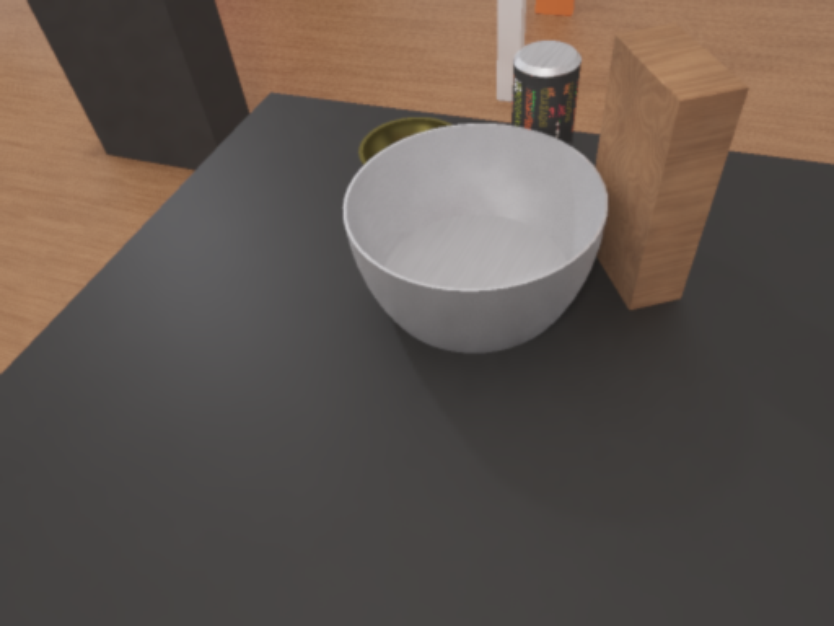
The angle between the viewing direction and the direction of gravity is 42 deg.
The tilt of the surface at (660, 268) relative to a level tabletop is 90 deg.
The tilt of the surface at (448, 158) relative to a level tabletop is 83 deg.
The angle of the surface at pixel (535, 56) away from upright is 90 deg.
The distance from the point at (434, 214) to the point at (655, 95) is 9.1 in.
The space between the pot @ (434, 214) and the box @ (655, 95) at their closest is 0.4 in.
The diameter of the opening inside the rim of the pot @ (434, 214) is 7.4 in.
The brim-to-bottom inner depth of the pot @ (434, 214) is 3.2 in.
